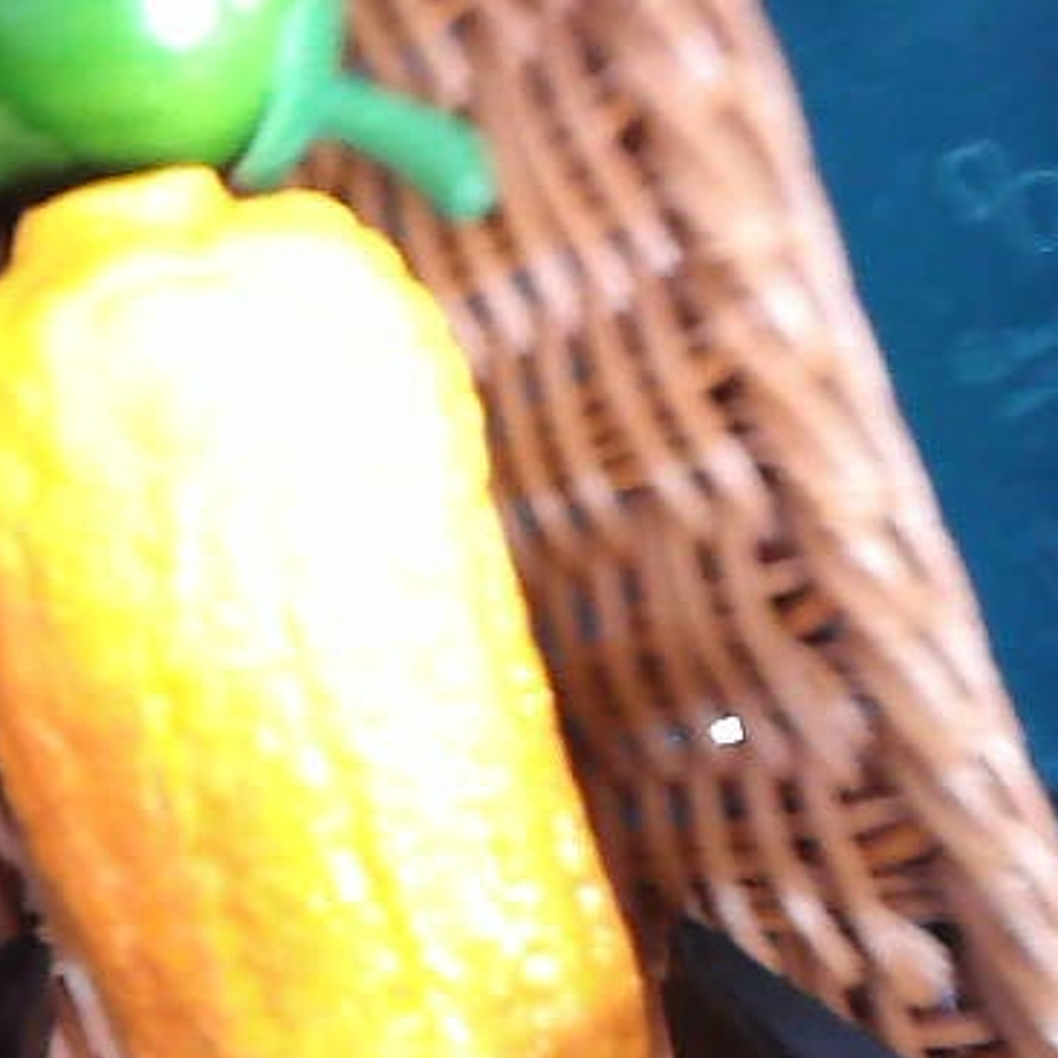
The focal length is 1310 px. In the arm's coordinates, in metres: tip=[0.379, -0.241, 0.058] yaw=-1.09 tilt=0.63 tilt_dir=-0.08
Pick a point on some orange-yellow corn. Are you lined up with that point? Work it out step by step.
Orange-yellow corn: pixel (281, 764)
Spot straight below the gripper: (373, 964)
Error right in the picture ≈ -0.018 m
Error up in the picture ≈ 0.016 m
Picture right, in the arm's axes = (cos(yaw), sin(yaw)) = (cos(-1.09), sin(-1.09)) = (0.462, -0.887)
Picture up, in the arm's axes = (-sin(yaw), cos(yaw)) = (0.887, 0.462)
Move = error right * picture right + error up * picture up = -0.018 * (0.462, -0.887) + 0.016 * (0.887, 0.462) = (0.006, 0.023) m
Target = tip + move = (0.379, -0.241) + (0.006, 0.023) = (0.385, -0.218) m
Length of the move = sqrt(0.006^2 + 0.023^2) = 0.024 m
Lined up (within 0.02 m)? 0.024 >= 0.02, so no
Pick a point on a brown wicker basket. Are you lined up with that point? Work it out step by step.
Brown wicker basket: pixel (776, 622)
Spot straight below the gripper: (373, 964)
Error right in the picture ≈ 0.030 m
Error up in the picture ≈ 0.030 m
Picture right, in the arm's axes = (cos(yaw), sin(yaw)) = (cos(-1.09), sin(-1.09)) = (0.462, -0.887)
Picture up, in the arm's axes = (-sin(yaw), cos(yaw)) = (0.887, 0.462)
Move = error right * picture right + error up * picture up = 0.030 * (0.462, -0.887) + 0.030 * (0.887, 0.462) = (0.040, -0.013) m
Target = tip + move = (0.379, -0.241) + (0.040, -0.013) = (0.419, -0.254) m
Length of the move = sqrt(0.040^2 + (-0.013)^2) = 0.042 m
Lined up (within 0.02 m)? 0.042 >= 0.02, so no
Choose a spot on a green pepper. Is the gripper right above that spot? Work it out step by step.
Green pepper: pixel (111, 24)
Spot straight below the gripper: (373, 964)
Error right in the picture ≈ -0.031 m
Error up in the picture ≈ 0.072 m
Picture right, in the arm's axes = (cos(yaw), sin(yaw)) = (cos(-1.09), sin(-1.09)) = (0.462, -0.887)
Picture up, in the arm's axes = (-sin(yaw), cos(yaw)) = (0.887, 0.462)
Move = error right * picture right + error up * picture up = -0.031 * (0.462, -0.887) + 0.072 * (0.887, 0.462) = (0.050, 0.061) m
Target = tip + move = (0.379, -0.241) + (0.050, 0.061) = (0.429, -0.180) m
Length of the move = sqrt(0.050^2 + 0.061^2) = 0.079 m
Lined up (within 0.02 m)? 0.079 >= 0.02, so no
